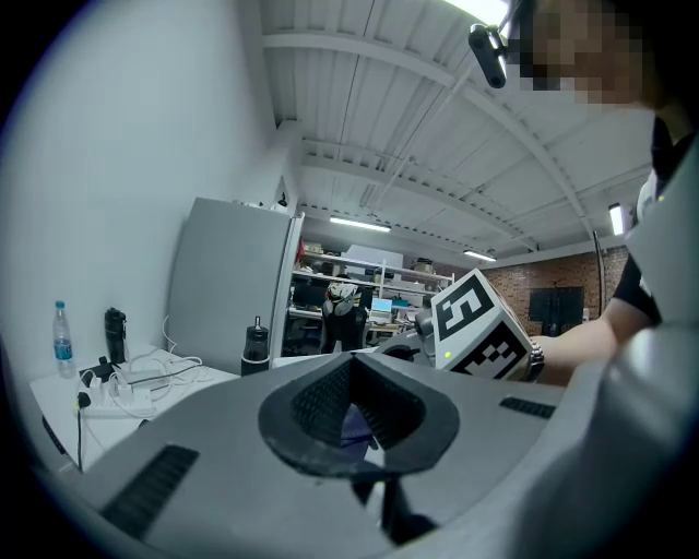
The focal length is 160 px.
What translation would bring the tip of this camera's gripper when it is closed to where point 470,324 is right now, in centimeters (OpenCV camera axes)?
(7.7, -1.7, -1.0)

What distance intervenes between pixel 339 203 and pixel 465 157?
2371 millimetres

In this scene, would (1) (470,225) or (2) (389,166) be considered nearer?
(2) (389,166)

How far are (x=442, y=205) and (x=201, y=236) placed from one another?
2.977 meters

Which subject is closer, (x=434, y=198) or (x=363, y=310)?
(x=363, y=310)

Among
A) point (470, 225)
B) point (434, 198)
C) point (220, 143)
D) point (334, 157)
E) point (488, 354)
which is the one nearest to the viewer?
point (488, 354)

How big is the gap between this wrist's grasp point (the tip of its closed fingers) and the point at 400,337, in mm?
114

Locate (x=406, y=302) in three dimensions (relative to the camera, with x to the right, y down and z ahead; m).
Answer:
(1.263, 0.656, 3.595)

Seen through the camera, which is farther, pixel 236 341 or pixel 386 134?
pixel 386 134

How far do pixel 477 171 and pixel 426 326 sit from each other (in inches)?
102.02

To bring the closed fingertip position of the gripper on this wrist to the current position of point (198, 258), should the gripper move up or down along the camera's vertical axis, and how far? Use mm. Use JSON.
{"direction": "up", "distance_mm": 123}

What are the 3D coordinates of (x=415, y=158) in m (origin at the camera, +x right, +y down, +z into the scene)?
(0.822, -1.471, 1.776)

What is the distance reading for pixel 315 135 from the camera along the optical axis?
162.7cm

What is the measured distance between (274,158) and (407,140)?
1454mm

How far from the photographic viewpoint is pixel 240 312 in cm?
62.8

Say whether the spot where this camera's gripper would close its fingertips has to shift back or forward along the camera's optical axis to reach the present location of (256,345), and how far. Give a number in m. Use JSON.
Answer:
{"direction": "forward", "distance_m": 0.343}

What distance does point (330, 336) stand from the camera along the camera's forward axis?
1.715 meters

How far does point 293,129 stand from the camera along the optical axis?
136.1cm

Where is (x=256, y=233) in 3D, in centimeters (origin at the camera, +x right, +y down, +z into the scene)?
(-42.6, -18.4, 67.1)

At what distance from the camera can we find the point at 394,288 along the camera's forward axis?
3.720 meters

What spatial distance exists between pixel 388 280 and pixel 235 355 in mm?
3596

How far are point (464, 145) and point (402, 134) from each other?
722 millimetres

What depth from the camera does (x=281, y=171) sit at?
1.320 meters

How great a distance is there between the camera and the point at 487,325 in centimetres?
8.6

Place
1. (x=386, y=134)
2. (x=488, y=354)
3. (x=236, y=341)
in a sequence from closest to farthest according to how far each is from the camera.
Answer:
(x=488, y=354) → (x=236, y=341) → (x=386, y=134)

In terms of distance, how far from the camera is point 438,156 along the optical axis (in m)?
1.637

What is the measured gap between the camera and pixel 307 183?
267.5 centimetres
